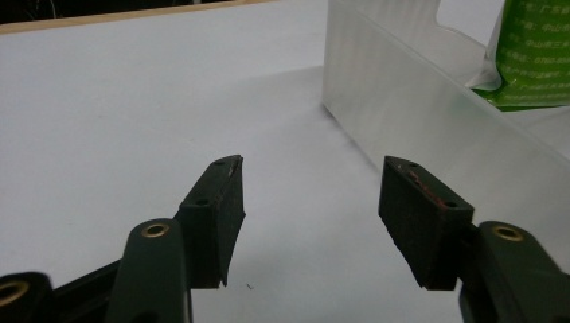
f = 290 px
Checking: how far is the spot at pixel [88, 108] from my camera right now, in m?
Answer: It's 0.24 m away.
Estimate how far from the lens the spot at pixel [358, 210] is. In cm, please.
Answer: About 19 cm.
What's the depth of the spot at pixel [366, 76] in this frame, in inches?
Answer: That's 8 in.
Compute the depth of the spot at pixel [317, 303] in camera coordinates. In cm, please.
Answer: Maybe 15 cm.
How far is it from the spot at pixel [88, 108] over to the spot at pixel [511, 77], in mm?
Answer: roughly 308 mm
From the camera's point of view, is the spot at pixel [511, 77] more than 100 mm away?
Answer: Yes
